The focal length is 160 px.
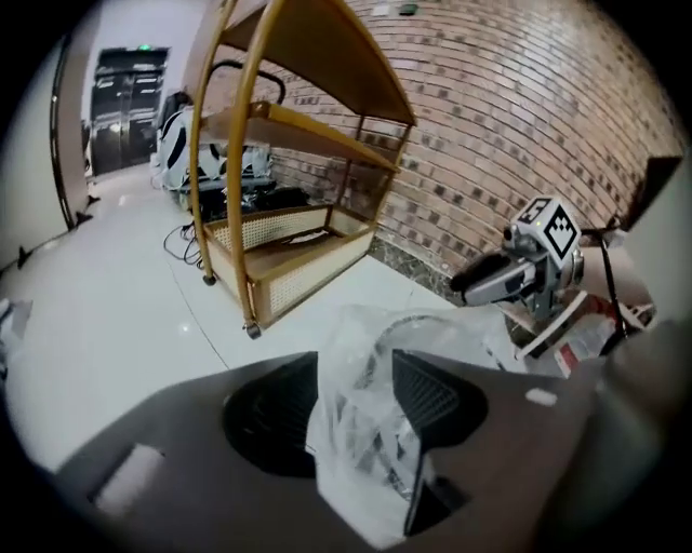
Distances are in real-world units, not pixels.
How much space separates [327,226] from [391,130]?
0.587m

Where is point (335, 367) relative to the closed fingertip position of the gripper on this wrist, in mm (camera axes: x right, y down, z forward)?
(-45, 182, 264)

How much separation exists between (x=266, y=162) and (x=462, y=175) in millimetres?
1186

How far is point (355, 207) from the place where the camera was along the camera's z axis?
846 mm

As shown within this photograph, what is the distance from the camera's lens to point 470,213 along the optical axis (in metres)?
0.584

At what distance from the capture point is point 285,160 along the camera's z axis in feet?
3.039

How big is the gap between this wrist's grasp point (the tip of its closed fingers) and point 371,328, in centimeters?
40.9

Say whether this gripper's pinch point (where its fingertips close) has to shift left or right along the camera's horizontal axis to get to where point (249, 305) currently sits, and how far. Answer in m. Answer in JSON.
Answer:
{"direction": "left", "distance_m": 0.223}

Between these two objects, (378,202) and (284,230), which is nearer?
(284,230)

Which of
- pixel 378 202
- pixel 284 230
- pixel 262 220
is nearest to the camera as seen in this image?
pixel 262 220

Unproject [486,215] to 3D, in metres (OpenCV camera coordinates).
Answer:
(0.574, -0.249, 0.554)

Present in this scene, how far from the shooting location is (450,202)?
24.08 inches

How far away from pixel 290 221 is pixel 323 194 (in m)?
0.371

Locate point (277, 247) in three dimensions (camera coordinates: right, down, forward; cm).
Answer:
(-30.9, -11.1, 65.0)

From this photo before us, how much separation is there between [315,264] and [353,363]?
284mm

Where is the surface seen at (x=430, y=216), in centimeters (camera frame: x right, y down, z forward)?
(36.5, -26.3, 67.8)

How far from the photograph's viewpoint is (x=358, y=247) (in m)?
0.678

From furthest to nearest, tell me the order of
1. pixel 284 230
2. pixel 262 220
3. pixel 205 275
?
pixel 284 230, pixel 262 220, pixel 205 275

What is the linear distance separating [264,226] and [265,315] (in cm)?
35.7

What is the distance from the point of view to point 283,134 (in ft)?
0.752

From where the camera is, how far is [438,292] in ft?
2.565

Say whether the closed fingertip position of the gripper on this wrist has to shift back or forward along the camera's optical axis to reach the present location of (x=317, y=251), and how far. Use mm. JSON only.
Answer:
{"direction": "forward", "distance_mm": 305}

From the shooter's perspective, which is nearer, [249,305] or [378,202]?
[249,305]

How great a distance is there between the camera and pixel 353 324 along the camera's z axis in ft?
1.624

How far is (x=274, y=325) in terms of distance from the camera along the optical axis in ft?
1.342

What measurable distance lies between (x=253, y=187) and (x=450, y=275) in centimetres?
130.5

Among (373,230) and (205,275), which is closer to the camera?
(205,275)
